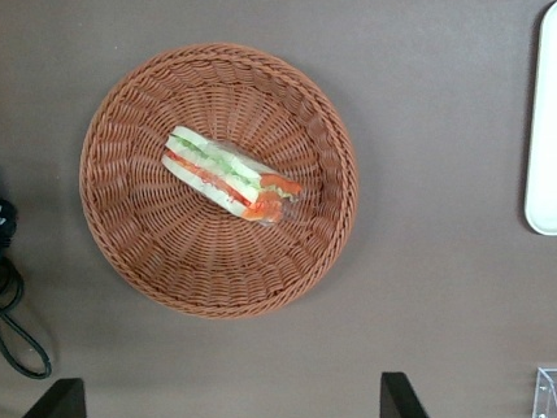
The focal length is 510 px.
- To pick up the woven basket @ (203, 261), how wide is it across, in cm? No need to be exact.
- 29 centimeters
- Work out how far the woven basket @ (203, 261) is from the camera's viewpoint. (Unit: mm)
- 594 millimeters
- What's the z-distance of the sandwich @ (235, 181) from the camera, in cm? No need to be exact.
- 47 centimeters
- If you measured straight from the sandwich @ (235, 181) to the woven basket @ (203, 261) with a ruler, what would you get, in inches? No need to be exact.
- 6 inches
